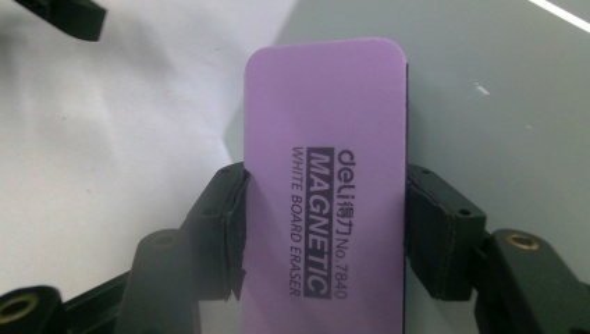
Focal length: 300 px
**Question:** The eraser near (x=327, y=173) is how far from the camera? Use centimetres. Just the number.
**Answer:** 8.0

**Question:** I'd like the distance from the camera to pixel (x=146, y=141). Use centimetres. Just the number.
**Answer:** 19.4

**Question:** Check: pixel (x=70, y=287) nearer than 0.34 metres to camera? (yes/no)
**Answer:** Yes

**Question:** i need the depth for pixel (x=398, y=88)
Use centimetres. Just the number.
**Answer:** 7.9

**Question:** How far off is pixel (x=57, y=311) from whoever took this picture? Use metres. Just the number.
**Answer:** 0.052

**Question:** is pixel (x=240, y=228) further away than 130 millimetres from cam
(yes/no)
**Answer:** No

